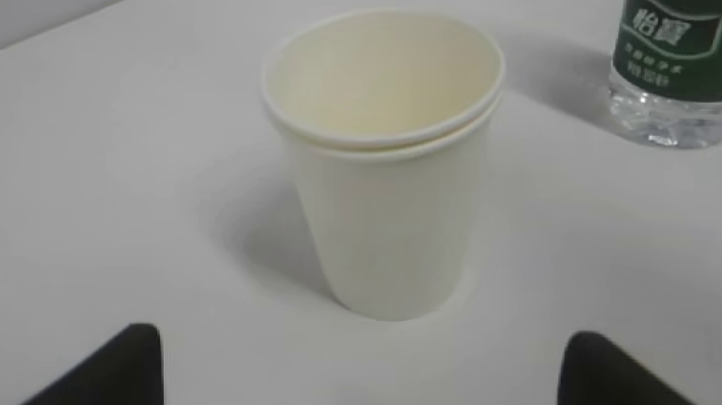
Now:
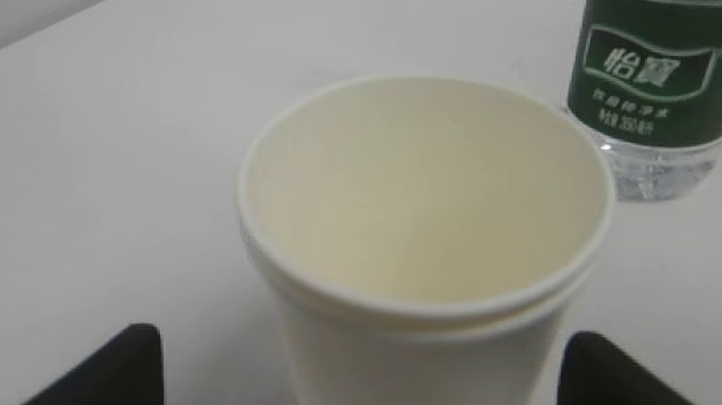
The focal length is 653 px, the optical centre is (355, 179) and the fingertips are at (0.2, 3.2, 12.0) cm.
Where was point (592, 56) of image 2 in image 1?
[627, 14]
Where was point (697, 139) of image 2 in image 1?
[712, 96]
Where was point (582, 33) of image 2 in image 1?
out of view
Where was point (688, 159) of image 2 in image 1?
[704, 114]
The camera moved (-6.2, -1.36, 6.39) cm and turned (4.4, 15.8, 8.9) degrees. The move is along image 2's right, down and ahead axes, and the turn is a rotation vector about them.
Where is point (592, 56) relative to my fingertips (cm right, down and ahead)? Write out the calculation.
In image 1: (627, 14)
Lens distortion: small
Corrected for the turn = (627, 14) rotated by (-4.4, -15.8, -8.9) degrees = (409, 52)
Parallax in x = 409 - 592 = -183 px
Pixels from centre = 409 - 355 = 54 px
Depth = (focal length * move right - pixels from centre * move ahead) / parallax = (653 * (-6.2) - 54 * 6.39) / (-183) = (-4048.6 - 345.06) / (-183) = -4393.66 / (-183) = 24.0 cm
Right of the camera = (x - centre x) * depth / focal length = (592 - 355) * 24.0 / 653 = 8.7 cm
Down from the camera = (y - centre y) * depth / focal length = (56 - 179) * 24.0 / 653 = -4.5 cm
From the fingertips = (right, down, depth) - fingertips = (8.7, -4.5, 24.0) - (0.2, 3.2, 12.0) = (8.5, -7.7, 12.0) cm
Between the fingers? no
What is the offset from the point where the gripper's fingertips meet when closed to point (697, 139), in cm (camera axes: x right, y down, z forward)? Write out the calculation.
In image 1: (712, 96)
Lens distortion: small
Corrected for the turn = (712, 96) rotated by (-4.4, -15.8, -8.9) degrees = (492, 117)
Parallax in x = 492 - 697 = -205 px
Pixels from centre = 492 - 355 = 137 px
Depth = (focal length * move right - pixels from centre * move ahead) / parallax = (653 * (-6.2) - 137 * 6.39) / (-205) = (-4048.6 - 875.43) / (-205) = -4924.03 / (-205) = 24.0 cm
Right of the camera ~ 12.4 cm
Down from the camera ~ -1.5 cm
From the fingertips = (right, down, depth) - fingertips = (12.4, -1.5, 24.0) - (0.2, 3.2, 12.0) = (12.2, -4.7, 12.0) cm
Between the fingers? no
